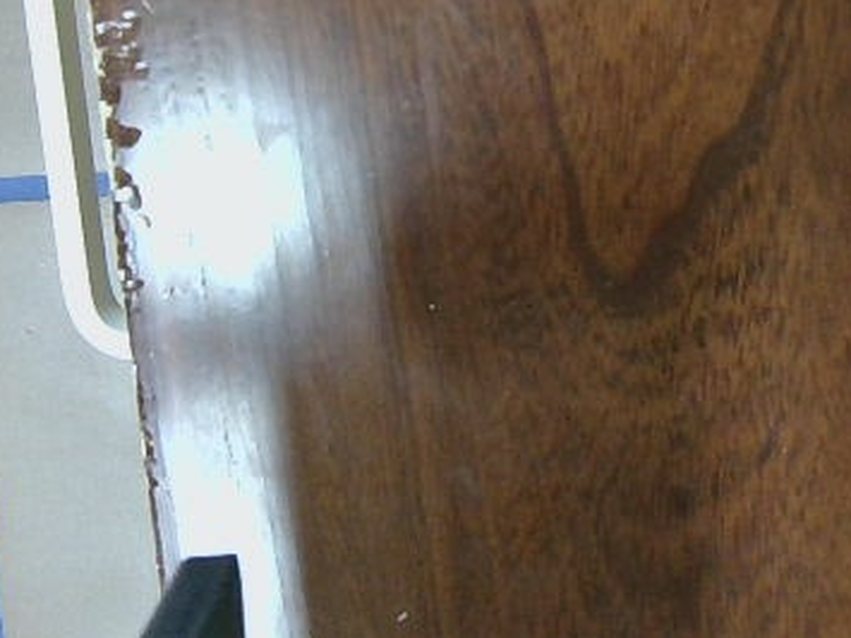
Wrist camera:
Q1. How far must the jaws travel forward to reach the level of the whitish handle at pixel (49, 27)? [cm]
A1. 15.7 centimeters

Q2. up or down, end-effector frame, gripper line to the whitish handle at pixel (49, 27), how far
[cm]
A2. 8.1 centimeters up

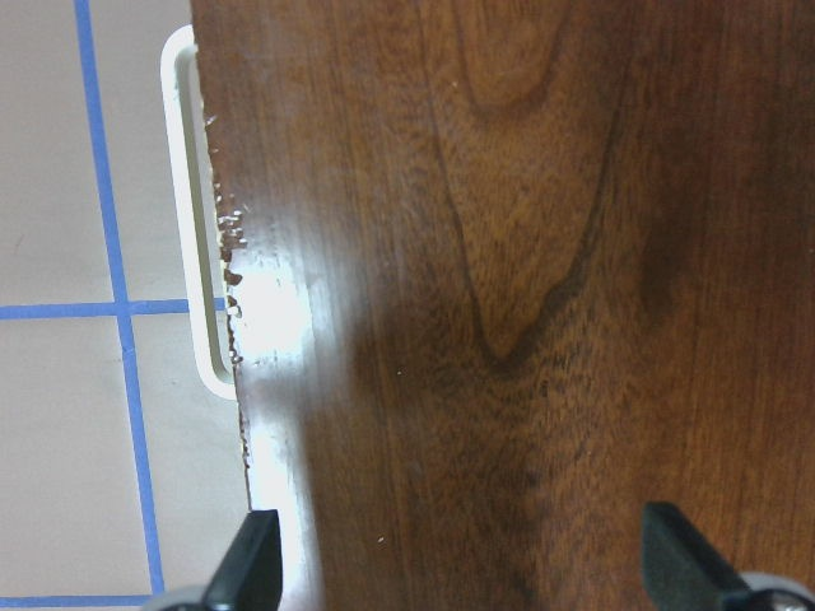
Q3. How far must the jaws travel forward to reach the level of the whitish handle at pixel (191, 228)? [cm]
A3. 15.1 centimeters

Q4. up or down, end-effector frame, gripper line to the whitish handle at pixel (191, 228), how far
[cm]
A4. 8.1 centimeters up

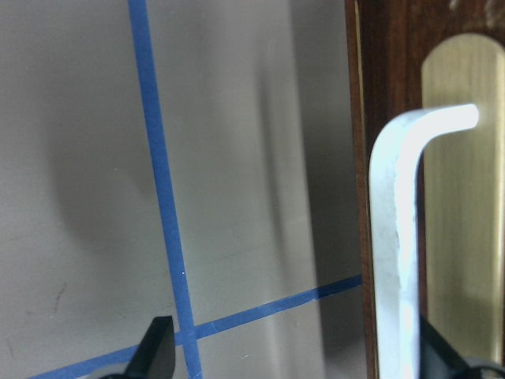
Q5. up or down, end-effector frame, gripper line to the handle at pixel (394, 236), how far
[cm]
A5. 4.7 centimeters up

